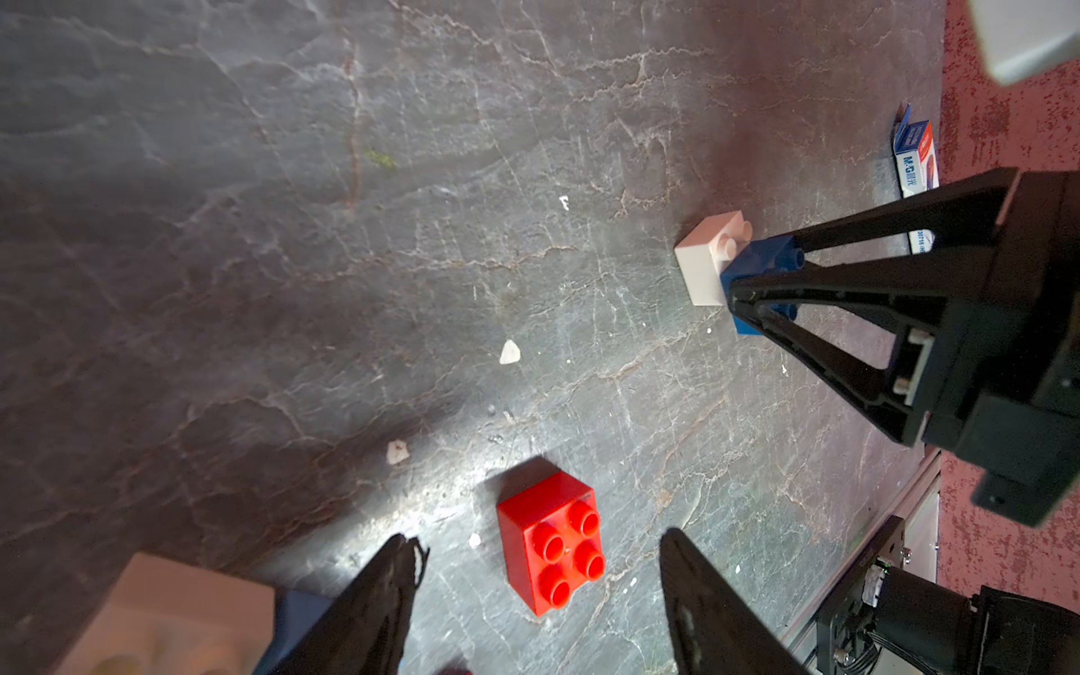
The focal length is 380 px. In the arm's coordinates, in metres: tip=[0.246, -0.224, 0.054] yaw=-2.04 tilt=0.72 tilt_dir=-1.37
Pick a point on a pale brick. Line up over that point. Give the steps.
Pale brick: pixel (171, 620)
Where the gripper would land: (463, 486)
Gap right in the image ≈ -0.072 m
Gap up in the image ≈ -0.002 m
Image right, in the arm's axes = (cos(yaw), sin(yaw)) = (cos(-2.04), sin(-2.04)) = (-0.452, -0.892)
Image up, in the arm's axes = (-sin(yaw), cos(yaw)) = (0.892, -0.452)
Move = gap right · image right + gap up · image up = -0.072 · (-0.452, -0.892) + (-0.002) · (0.892, -0.452) = (0.031, 0.065) m
New position = tip + move = (0.246, -0.224) + (0.031, 0.065) = (0.277, -0.159) m
Distance to move = √(0.031² + 0.065²) = 0.072 m
Lined up before moving (within 0.02 m)? 0.072 ≥ 0.02, so no
